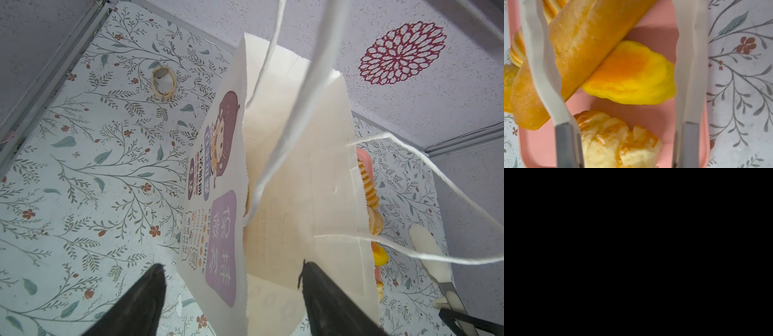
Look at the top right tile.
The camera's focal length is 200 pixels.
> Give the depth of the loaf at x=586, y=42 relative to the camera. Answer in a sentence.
The distance from the camera to the loaf at x=586, y=42 is 0.178 m.
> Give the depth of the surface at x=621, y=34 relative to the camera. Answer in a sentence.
The distance from the camera to the surface at x=621, y=34 is 0.192 m.
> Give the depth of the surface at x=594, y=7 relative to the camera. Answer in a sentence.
The distance from the camera to the surface at x=594, y=7 is 0.177 m.
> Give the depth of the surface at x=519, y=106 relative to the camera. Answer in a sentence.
The distance from the camera to the surface at x=519, y=106 is 0.189 m.
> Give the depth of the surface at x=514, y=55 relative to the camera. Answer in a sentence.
The distance from the camera to the surface at x=514, y=55 is 0.245 m.
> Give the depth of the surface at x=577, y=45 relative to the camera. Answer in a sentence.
The distance from the camera to the surface at x=577, y=45 is 0.178 m.
